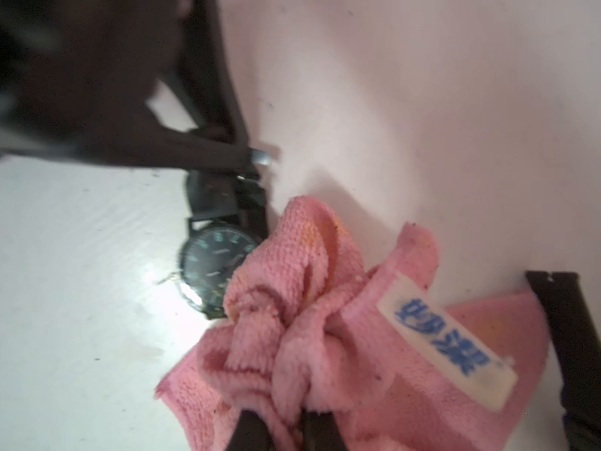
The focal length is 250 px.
Compute the depth of pixel (339,192) in camera coordinates. In centimetres, please.
Roughly 12.5 cm from the viewpoint.
depth from camera for pixel (574,149)
In centimetres, please.
Roughly 13.4 cm from the viewpoint.
Camera distance of pixel (156,285) (centimetres)?
12.1 cm, roughly.
I want to know how far pixel (103,312) is from the camera. In centimetres, please.
Its depth is about 12.0 cm.
distance from camera to pixel (565,169) (centimetres)?
The depth is 13.4 cm.
Quick one: depth of pixel (132,182) (centimetres)?
Close to 11.8 cm.
Compute the depth of pixel (520,139) in camera coordinates. In centimetres, please.
Around 13.2 cm.
How far does pixel (565,169) sit from pixel (574,149) (centimetres)?
I'd say 1.1 cm.
